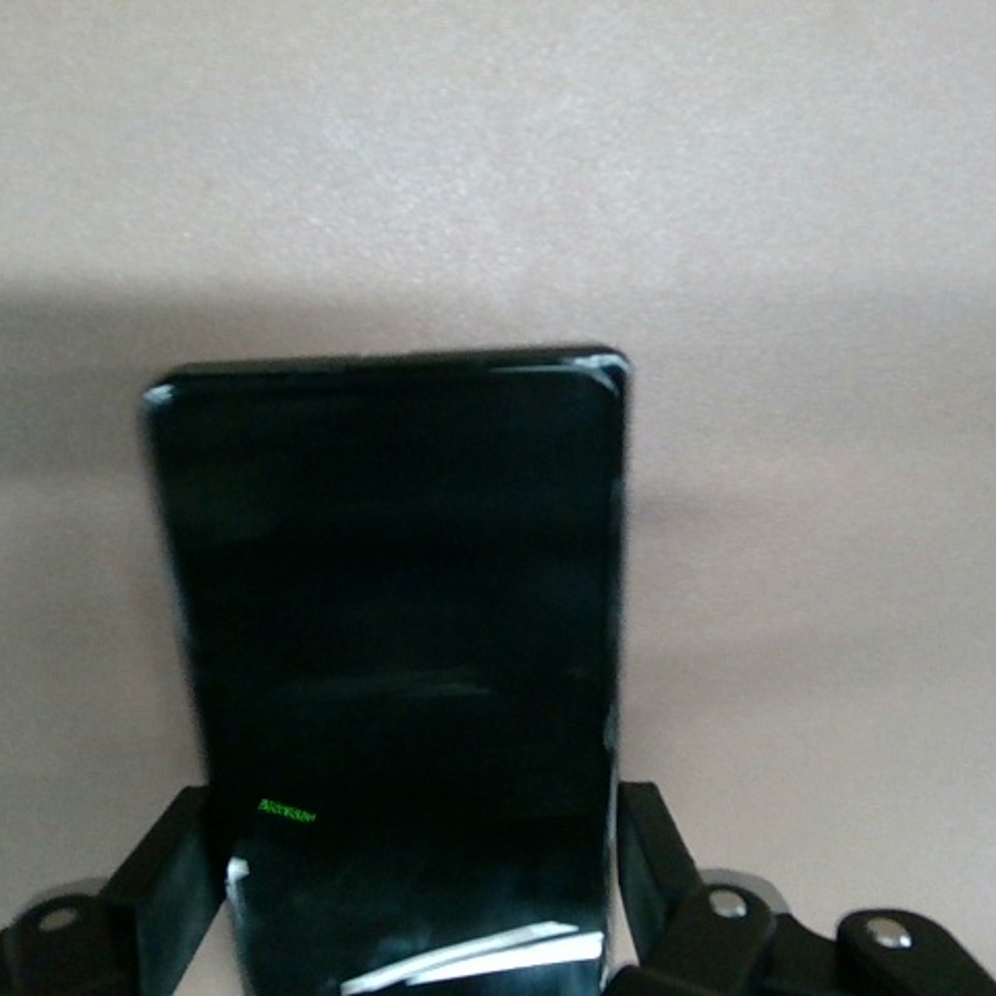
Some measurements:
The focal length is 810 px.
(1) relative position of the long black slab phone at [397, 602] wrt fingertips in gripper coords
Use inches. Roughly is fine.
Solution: left by 0in, up by 2in, back by 1in
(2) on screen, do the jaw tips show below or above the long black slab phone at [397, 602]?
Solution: below
